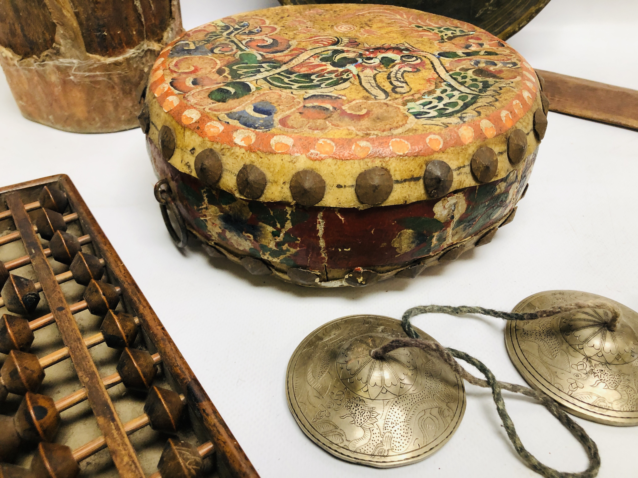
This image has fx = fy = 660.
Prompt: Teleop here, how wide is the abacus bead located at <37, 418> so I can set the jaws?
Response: 18 millimetres

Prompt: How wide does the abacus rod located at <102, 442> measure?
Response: 4 millimetres

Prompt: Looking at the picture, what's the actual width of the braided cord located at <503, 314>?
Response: 4 millimetres

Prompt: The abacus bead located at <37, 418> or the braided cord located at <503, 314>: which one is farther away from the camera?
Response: The braided cord

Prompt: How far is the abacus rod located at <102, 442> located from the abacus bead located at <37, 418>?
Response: 26 millimetres

